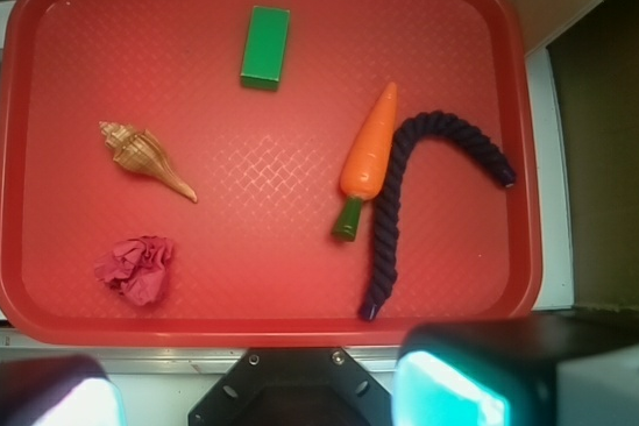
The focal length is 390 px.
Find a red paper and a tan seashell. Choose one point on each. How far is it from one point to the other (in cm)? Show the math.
Red paper: at (135, 268), depth ≈ 24.9 cm
Tan seashell: at (146, 158), depth ≈ 26.1 cm
Difference across the image ≈ 7.4 cm
Depth difference = 26.1 - 24.9 = 1.2 cm
Distance = √(difference across the image² + depth difference²) = √(7.4² + 1.2²) = 7.5 cm
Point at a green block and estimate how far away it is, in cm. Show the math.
Position in the image: (265, 45)
Edge pixels: (259, 88), (271, 8)
Apparent span = √((271 - 259)² + (88 - 8)²) = 81 px
True span ≈ 6.3 cm
Depth = focal length · true span / apparent span = 390 · 6.3 / 81 = 30.3 cm
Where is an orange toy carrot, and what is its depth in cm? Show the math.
Position in the image: (368, 155)
Edge pixels: (348, 155), (386, 168)
Apparent span = √((386 - 348)² + (168 - 155)²) = 40 px
True span ≈ 2.9 cm
Depth = focal length · true span / apparent span = 390 · 2.9 / 40 = 28.3 cm
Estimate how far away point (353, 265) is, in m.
0.29
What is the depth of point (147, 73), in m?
0.29
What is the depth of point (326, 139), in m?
0.29
